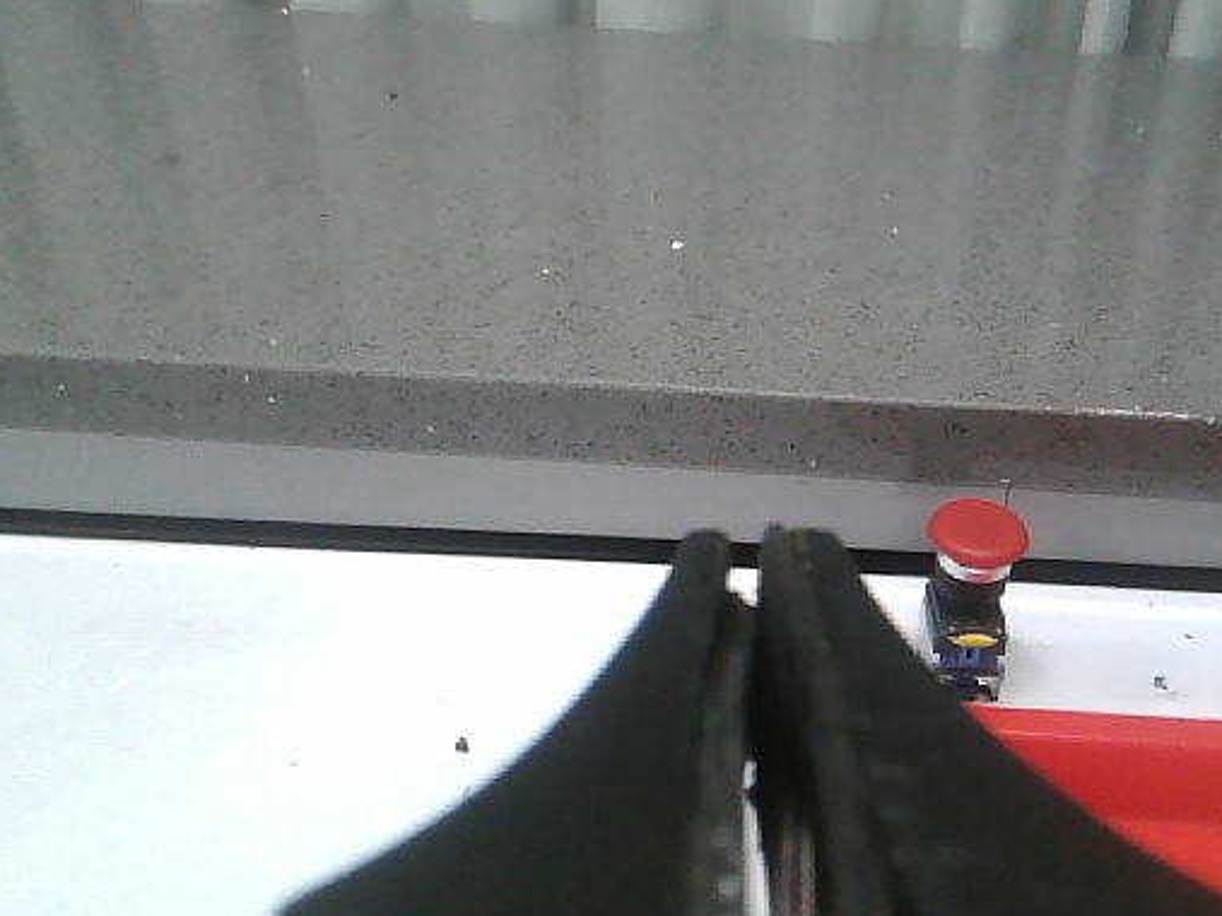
Q1. Is the 0.06 metres opening of the gripper too small for the red button?
A1. No

Q2. Which horizontal direction should the red button be moved so that it is in the centre of the image, not off to one side?
A2. Left

